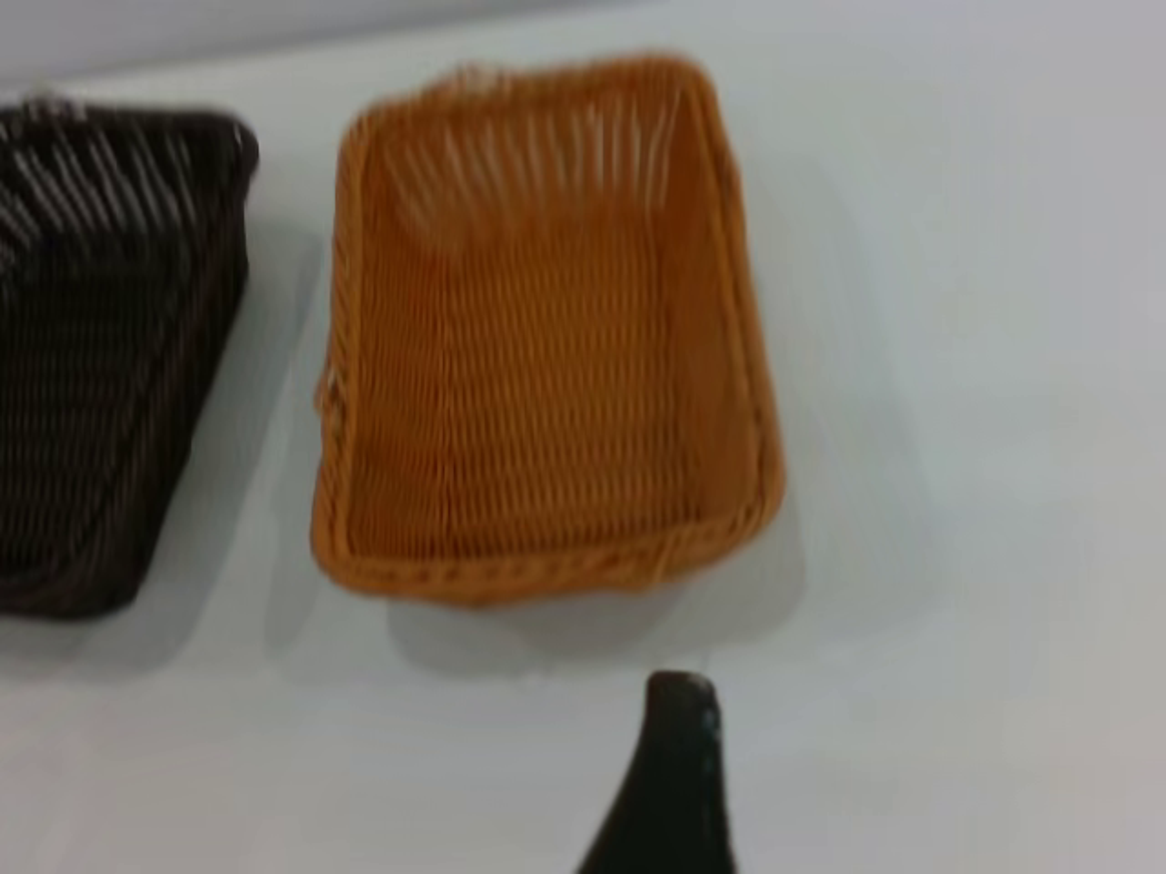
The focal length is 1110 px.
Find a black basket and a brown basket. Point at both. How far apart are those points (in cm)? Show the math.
Black basket: pixel (122, 241), depth ~ 66.5 cm
Brown basket: pixel (549, 414), depth ~ 55.7 cm
Difference across the image ~ 27.7 cm
Depth difference = 66.5 - 55.7 = 10.8 cm
Distance = sqrt(difference across the image**2 + depth difference**2) = sqrt(27.7**2 + 10.8**2) = 29.7 cm
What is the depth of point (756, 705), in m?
0.478
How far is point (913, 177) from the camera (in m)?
0.601
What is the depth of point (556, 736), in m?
0.485
